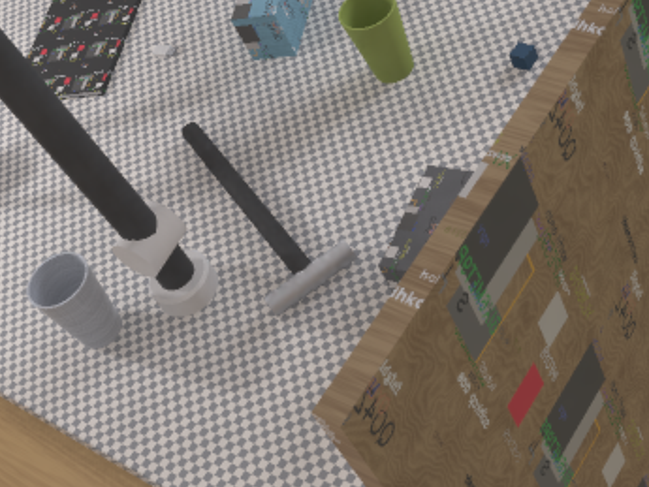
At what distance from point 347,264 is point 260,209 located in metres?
0.139

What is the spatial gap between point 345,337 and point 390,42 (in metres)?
0.372

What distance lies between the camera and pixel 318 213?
4.919 feet

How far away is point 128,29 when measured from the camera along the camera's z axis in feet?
6.004

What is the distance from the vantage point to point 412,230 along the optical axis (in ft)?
4.364

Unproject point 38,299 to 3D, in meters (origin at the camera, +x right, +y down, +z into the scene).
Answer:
(-0.319, 0.062, 1.452)

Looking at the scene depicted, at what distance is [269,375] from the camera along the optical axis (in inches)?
54.67

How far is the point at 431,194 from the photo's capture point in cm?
134.9

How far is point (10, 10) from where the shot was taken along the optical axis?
1.969 meters

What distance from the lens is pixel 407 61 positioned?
61.62 inches

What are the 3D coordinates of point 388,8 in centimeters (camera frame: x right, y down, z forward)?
(7.8, -28.6, 154.9)

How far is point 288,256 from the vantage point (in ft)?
4.736

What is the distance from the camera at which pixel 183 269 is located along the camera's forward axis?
144.7 centimetres

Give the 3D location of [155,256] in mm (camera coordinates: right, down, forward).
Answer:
(-182, 14, 1394)
